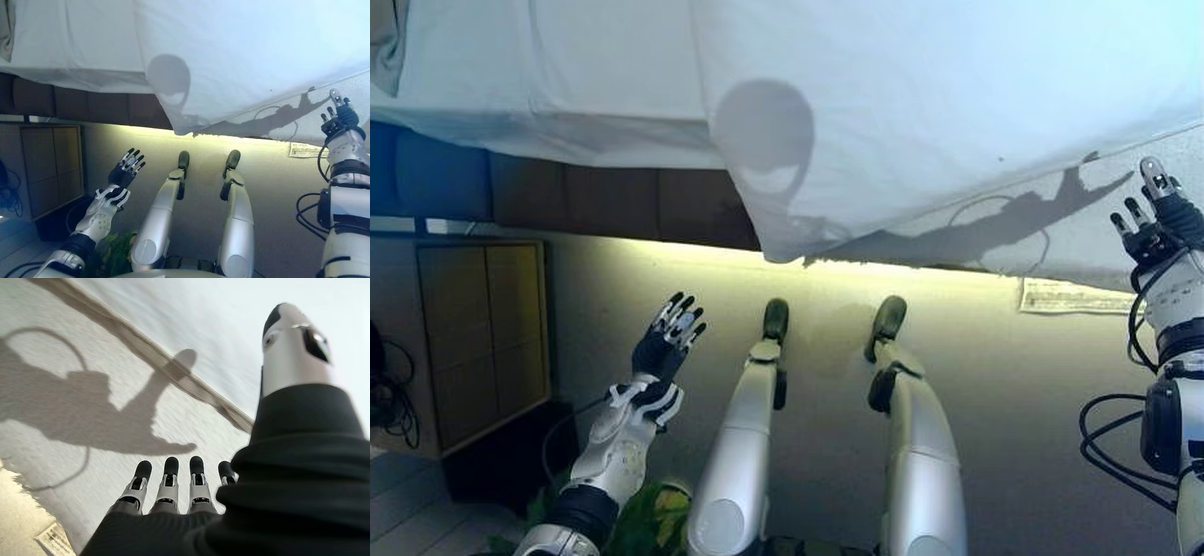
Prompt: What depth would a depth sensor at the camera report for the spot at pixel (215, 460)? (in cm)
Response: 20.1

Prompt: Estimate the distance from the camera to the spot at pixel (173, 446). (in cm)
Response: 19.4

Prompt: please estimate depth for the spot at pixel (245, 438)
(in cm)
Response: 20.0

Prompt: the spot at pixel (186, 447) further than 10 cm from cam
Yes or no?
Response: Yes.

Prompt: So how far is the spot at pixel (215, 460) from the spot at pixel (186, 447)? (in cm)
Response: 3.7

